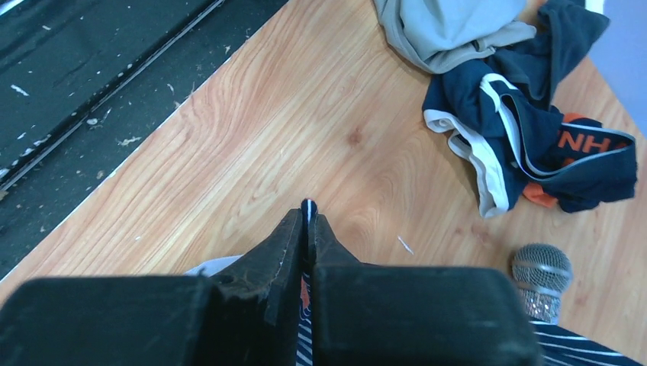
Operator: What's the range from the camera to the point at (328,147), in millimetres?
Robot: 269 millimetres
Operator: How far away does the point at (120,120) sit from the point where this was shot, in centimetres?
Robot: 22.7 centimetres
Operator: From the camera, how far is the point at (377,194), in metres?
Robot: 0.284 metres
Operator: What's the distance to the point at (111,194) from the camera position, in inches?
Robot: 8.0 inches
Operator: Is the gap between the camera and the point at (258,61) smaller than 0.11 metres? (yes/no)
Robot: No
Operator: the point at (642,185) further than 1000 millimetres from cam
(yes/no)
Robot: No
